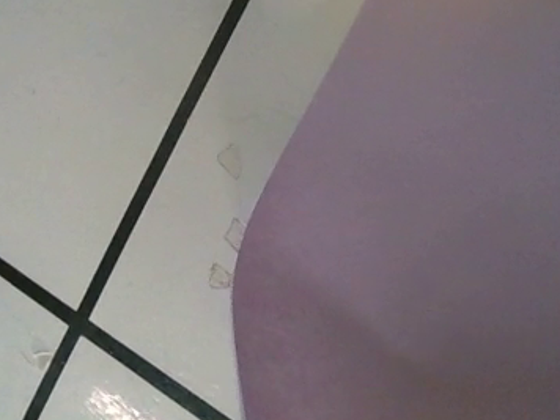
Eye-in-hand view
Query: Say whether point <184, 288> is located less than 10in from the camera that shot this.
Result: Yes
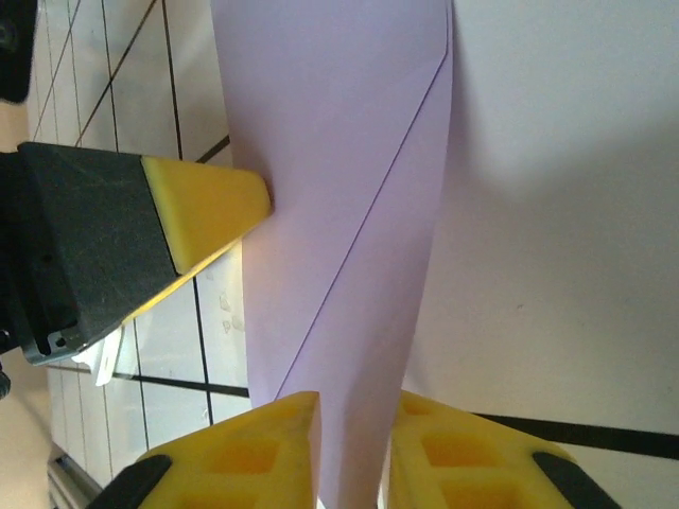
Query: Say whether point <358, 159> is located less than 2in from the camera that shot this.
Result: No
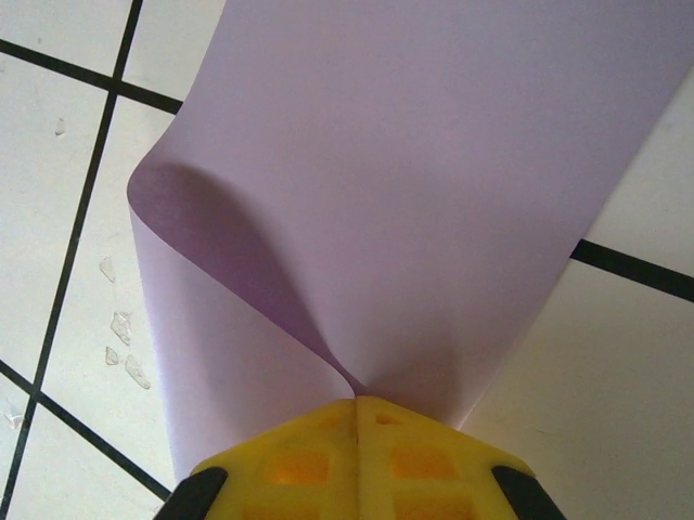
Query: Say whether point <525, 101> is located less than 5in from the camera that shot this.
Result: Yes
